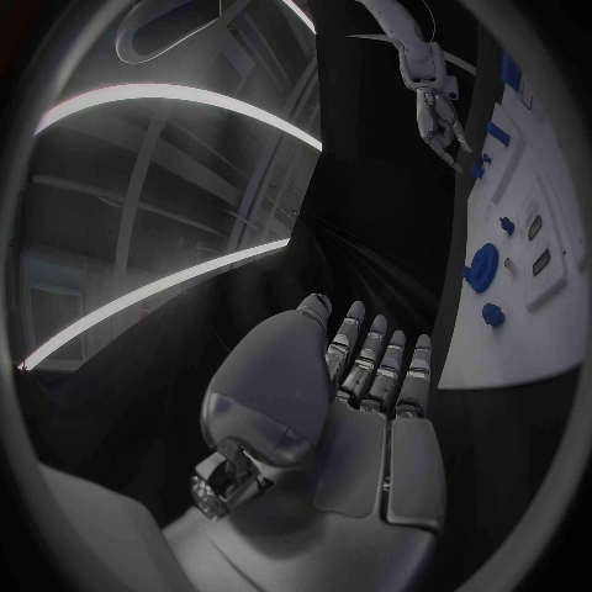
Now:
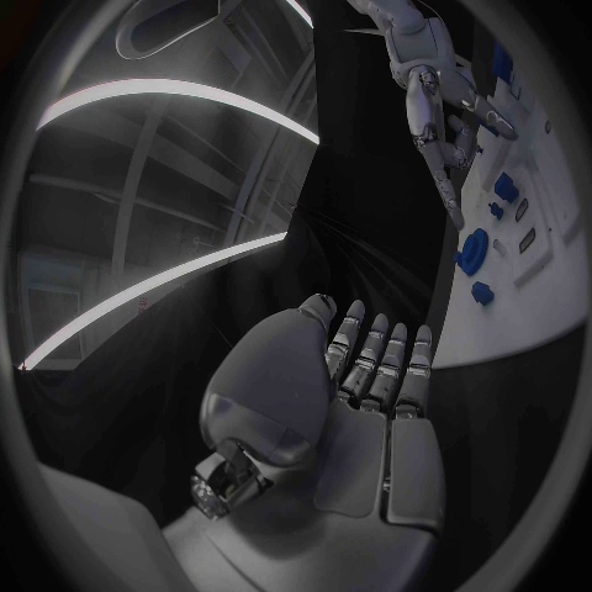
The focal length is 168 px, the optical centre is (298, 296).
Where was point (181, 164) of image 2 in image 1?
[185, 169]
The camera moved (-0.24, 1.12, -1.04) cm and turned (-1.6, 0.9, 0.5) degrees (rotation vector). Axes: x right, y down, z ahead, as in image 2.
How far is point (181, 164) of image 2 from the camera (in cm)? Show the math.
Same point in image 1: (185, 169)
Lens distortion: too large to triangulate
Depth by eye ≈ 153.0 cm
